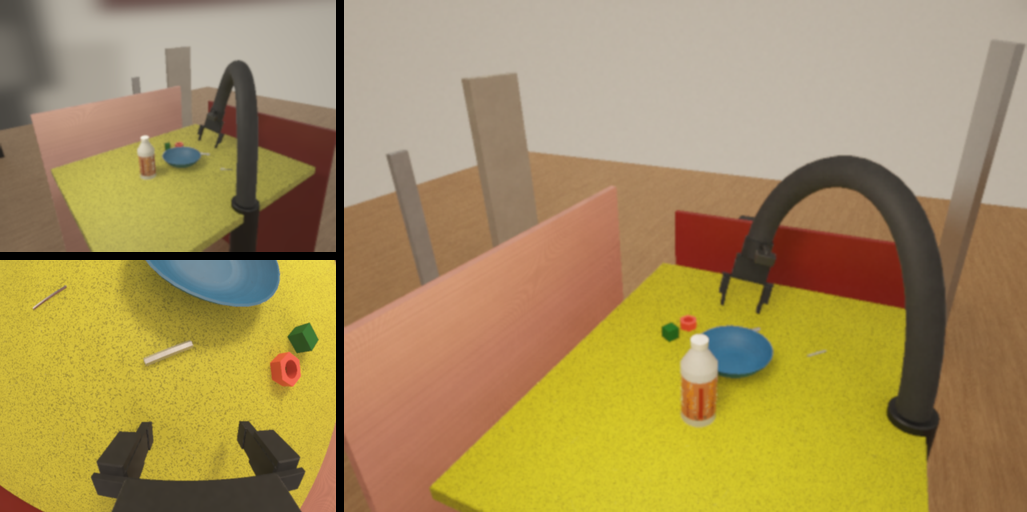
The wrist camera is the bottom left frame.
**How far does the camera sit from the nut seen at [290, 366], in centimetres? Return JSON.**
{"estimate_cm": 18.3}

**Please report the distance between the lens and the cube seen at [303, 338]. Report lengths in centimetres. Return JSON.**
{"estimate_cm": 16.6}

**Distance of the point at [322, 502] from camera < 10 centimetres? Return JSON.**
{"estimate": false}

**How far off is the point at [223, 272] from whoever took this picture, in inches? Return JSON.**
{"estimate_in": 6.8}

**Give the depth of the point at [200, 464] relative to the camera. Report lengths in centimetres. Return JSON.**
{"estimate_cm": 17.9}

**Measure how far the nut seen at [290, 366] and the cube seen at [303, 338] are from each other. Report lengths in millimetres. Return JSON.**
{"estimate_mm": 44}

